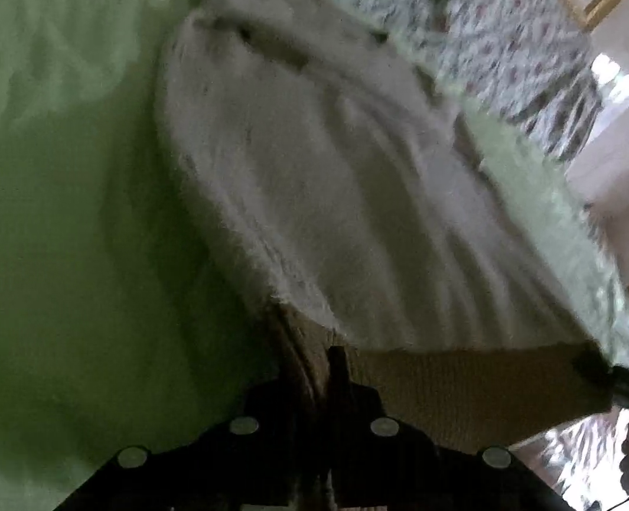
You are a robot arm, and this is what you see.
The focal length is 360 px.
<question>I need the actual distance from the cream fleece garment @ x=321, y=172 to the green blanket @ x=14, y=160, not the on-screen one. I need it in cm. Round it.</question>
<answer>19</answer>
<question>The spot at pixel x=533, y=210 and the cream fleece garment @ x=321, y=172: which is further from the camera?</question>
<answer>spot at pixel x=533, y=210</answer>
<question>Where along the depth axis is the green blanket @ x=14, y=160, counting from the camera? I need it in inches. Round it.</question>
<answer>5</answer>
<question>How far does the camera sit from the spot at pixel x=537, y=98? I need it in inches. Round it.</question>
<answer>31</answer>
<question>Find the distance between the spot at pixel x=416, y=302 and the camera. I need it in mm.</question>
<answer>218</answer>
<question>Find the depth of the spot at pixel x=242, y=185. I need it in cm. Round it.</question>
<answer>20</answer>
